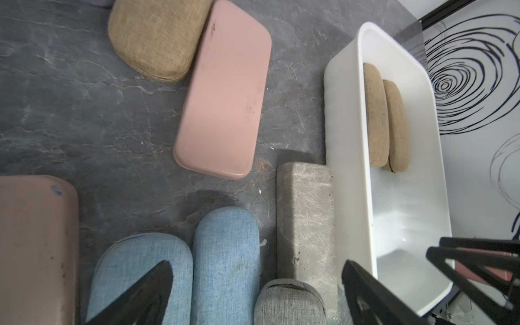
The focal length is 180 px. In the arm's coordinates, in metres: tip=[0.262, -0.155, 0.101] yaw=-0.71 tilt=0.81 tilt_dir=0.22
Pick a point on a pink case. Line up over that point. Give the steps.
Pink case: at (215, 143)
Spot straight below the gripper: (219, 242)
Gap right in the image: about -0.004 m
Gap up in the image: about 0.075 m
Image right, in the arm's axes = (cos(yaw), sin(yaw)) = (cos(-0.71), sin(-0.71)) = (0.758, -0.652)
Image up, in the arm's axes = (-sin(yaw), cos(yaw)) = (0.652, 0.758)
Move = gap right * image right + gap up * image up = -0.004 * (0.758, -0.652) + 0.075 * (0.652, 0.758) = (0.046, 0.059) m
Goal = tip + move = (0.262, -0.155) + (0.046, 0.059) = (0.308, -0.096) m
Distance to move = sqrt(0.046^2 + 0.059^2) = 0.075 m
Lined up before the move (within 0.02 m)? 0.075 >= 0.02, so no
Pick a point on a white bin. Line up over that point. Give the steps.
White bin: at (392, 214)
Spot straight below the gripper: (219, 242)
Gap right in the image: about 0.356 m
Gap up in the image: about -0.005 m (measured parallel to the ground, though from here the point appears above the landing spot)
Image right, in the arm's axes = (cos(yaw), sin(yaw)) = (cos(-0.71), sin(-0.71)) = (0.758, -0.652)
Image up, in the arm's axes = (-sin(yaw), cos(yaw)) = (0.652, 0.758)
Move = gap right * image right + gap up * image up = 0.356 * (0.758, -0.652) + (-0.005) * (0.652, 0.758) = (0.267, -0.236) m
Goal = tip + move = (0.262, -0.155) + (0.267, -0.236) = (0.529, -0.391) m
Distance to move = sqrt(0.267^2 + (-0.236)^2) = 0.356 m
Lined up before the move (within 0.02 m)? 0.356 >= 0.02, so no
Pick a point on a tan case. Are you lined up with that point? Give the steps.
Tan case: at (46, 235)
Spot straight below the gripper: (219, 242)
Gap right in the image: about -0.099 m
Gap up in the image: about 0.015 m
Image right, in the arm's axes = (cos(yaw), sin(yaw)) = (cos(-0.71), sin(-0.71)) = (0.758, -0.652)
Image up, in the arm's axes = (-sin(yaw), cos(yaw)) = (0.652, 0.758)
Move = gap right * image right + gap up * image up = -0.099 * (0.758, -0.652) + 0.015 * (0.652, 0.758) = (-0.065, 0.076) m
Goal = tip + move = (0.262, -0.155) + (-0.065, 0.076) = (0.197, -0.079) m
Distance to move = sqrt((-0.065)^2 + 0.076^2) = 0.100 m
Lined up (within 0.02 m)? 0.100 >= 0.02, so no
